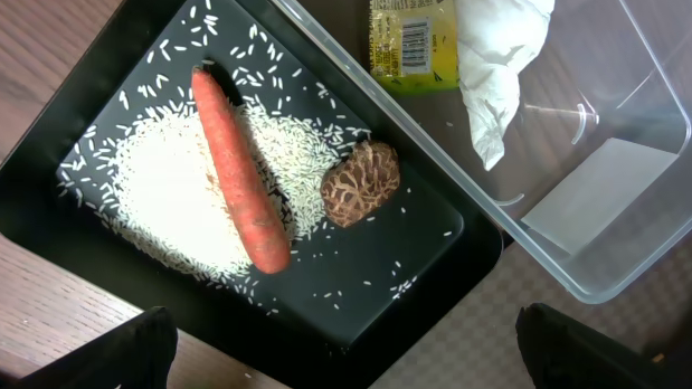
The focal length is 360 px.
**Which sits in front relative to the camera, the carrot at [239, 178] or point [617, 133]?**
carrot at [239, 178]

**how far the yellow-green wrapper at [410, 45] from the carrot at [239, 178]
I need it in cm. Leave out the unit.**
12.9

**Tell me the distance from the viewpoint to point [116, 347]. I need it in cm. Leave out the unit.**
7.2

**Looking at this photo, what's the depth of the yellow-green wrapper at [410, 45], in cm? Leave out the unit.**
21.1

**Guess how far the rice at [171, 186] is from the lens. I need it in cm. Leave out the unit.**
23.9

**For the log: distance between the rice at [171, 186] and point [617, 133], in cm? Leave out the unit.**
32.5

